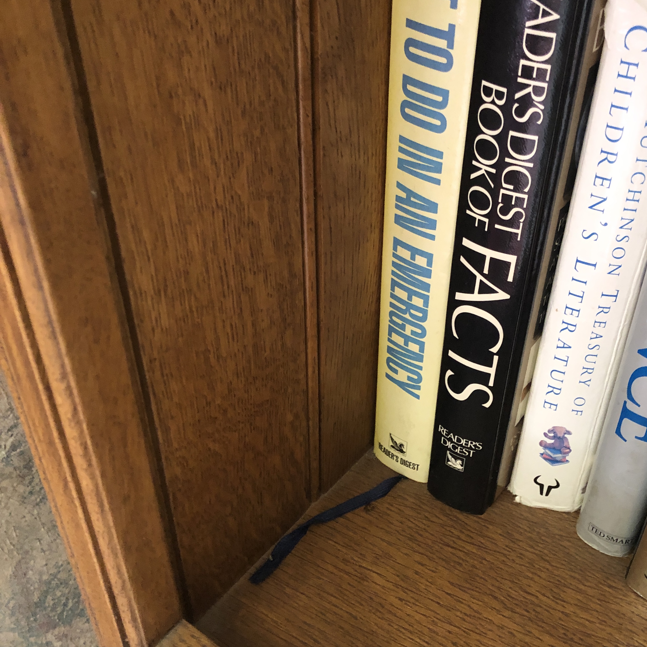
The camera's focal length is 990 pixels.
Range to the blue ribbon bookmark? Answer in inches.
20.9

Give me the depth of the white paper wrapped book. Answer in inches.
17.1

